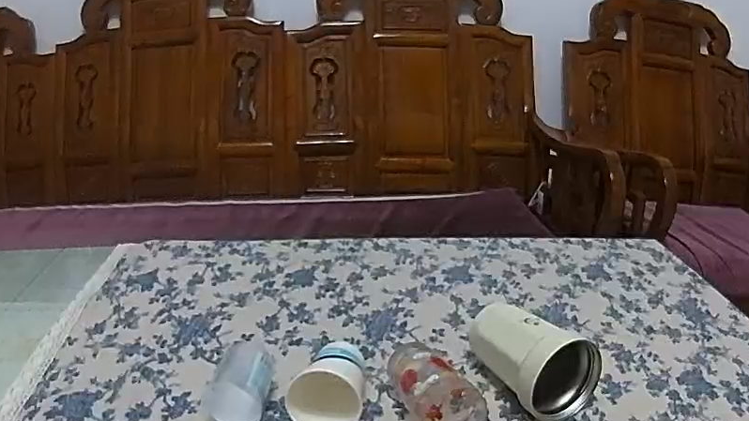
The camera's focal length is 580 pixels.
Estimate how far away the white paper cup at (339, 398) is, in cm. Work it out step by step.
True span ≈ 6.5 cm
Endpoints: (307, 368), (359, 416)
Span in the image = sqrt((359 - 307)^2 + (416 - 368)^2) = 71 px
Depth = focal length * true span / span in the image = 580 * 6.5 / 71 = 53.1 cm
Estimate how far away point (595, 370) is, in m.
0.540
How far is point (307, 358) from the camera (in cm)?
64.3
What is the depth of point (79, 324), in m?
0.709
